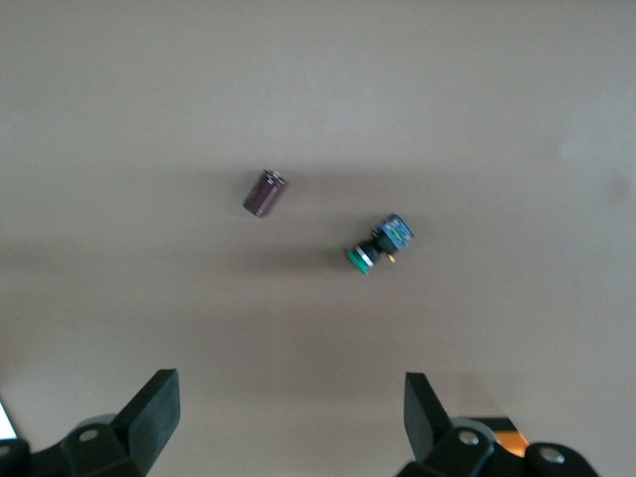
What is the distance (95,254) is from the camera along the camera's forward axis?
48.4cm

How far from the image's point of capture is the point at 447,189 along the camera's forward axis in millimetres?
471

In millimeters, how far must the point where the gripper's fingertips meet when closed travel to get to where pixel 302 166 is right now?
332

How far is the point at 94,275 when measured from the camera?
49.1 cm

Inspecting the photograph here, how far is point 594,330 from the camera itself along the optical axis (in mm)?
523

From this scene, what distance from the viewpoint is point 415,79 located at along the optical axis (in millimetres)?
439

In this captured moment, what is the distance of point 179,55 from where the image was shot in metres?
0.429

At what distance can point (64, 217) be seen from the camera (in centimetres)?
47.1

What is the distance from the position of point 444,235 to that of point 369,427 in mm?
300

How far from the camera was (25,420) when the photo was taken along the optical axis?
21.31 inches

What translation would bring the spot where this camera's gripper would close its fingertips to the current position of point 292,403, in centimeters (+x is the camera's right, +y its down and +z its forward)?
(-2.9, 17.2, 37.9)

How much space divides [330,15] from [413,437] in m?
0.430

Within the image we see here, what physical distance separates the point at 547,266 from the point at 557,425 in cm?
25.2

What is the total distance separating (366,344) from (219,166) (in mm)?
300

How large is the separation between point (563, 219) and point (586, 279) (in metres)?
0.093

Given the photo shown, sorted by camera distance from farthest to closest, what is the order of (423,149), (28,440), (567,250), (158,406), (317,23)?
(28,440), (567,250), (423,149), (317,23), (158,406)

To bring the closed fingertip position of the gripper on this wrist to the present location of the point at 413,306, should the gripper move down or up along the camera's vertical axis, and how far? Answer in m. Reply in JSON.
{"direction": "down", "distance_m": 0.028}

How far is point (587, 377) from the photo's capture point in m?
0.541

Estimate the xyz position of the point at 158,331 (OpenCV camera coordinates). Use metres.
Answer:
(-0.216, 0.122, 0.511)

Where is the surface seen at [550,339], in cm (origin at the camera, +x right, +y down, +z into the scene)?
(31.6, 13.7, 52.5)

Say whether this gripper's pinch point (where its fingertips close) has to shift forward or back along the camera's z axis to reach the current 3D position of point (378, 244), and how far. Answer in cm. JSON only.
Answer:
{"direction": "forward", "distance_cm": 30.4}

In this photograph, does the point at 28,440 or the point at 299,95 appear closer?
the point at 299,95

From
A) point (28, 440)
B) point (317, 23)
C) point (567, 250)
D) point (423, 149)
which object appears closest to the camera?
point (317, 23)

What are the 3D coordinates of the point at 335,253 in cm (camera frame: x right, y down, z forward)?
(1.9, 1.8, 48.9)

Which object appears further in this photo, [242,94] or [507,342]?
[507,342]

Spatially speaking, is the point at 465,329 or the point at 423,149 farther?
the point at 465,329

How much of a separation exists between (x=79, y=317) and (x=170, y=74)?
1.098 ft
